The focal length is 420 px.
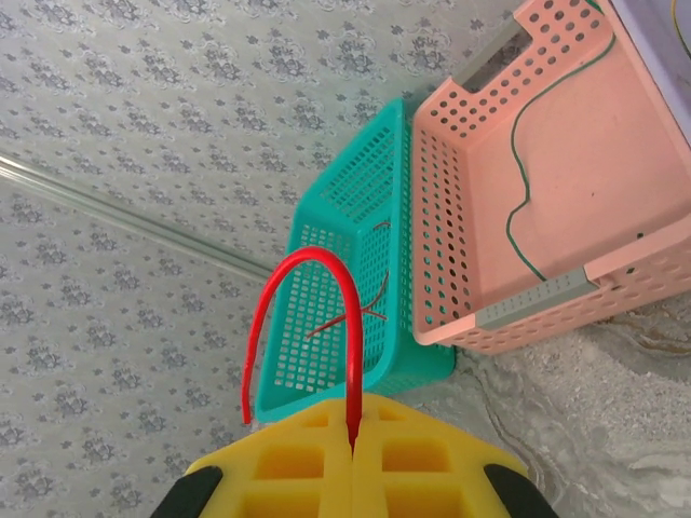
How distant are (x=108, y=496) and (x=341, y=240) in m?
0.546

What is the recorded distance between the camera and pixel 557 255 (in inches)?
13.71

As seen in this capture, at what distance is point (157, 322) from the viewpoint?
800 mm

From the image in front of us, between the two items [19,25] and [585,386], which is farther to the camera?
[19,25]

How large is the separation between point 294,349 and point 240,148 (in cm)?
32.8

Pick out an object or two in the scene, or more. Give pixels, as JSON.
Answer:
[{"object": "red cable", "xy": [292, 264]}, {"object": "thin dark-green cable", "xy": [509, 227]}]

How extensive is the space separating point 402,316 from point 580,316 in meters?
0.133

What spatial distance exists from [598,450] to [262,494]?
28.7cm

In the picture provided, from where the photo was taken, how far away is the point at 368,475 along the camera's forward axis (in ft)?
0.202

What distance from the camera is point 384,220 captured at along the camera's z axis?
2.042 ft

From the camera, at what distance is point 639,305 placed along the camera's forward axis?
0.907 feet

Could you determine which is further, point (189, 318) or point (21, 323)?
point (189, 318)

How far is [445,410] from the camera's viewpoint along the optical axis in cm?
39.1

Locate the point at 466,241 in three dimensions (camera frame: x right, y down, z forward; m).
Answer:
(0.122, -0.019, 0.431)

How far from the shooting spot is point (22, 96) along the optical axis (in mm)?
624

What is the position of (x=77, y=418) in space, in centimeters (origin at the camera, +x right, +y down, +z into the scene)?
(-43.5, 25.6, 67.3)

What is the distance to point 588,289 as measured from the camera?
0.780ft

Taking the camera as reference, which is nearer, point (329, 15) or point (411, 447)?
point (411, 447)
